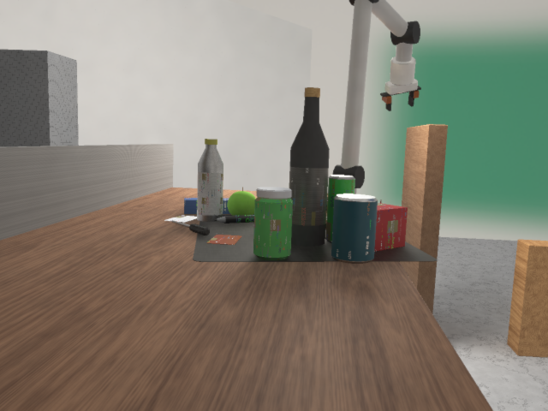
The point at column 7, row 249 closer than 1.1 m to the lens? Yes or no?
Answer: Yes
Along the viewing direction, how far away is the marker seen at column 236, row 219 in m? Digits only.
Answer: 1.154
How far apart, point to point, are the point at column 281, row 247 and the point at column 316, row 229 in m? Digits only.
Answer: 0.142
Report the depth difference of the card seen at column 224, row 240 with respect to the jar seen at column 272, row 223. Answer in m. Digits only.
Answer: 0.159
